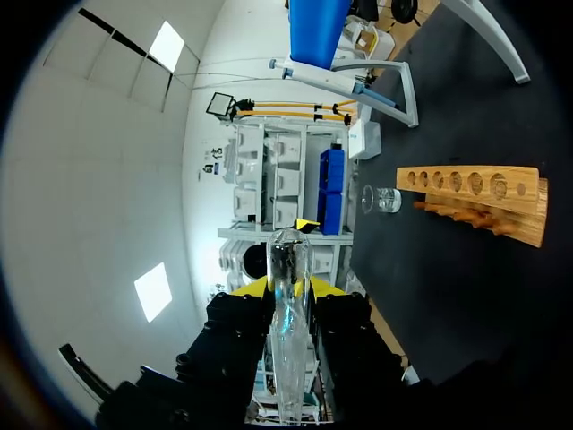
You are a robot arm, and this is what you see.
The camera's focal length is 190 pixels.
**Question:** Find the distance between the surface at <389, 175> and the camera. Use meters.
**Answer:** approximately 0.450 meters

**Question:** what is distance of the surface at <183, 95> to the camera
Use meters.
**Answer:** approximately 2.015 meters

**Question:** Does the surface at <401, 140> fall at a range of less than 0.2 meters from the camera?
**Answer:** no

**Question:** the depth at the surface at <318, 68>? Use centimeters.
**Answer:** approximately 23.9 centimeters

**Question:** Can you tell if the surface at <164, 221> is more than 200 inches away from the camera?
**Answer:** no

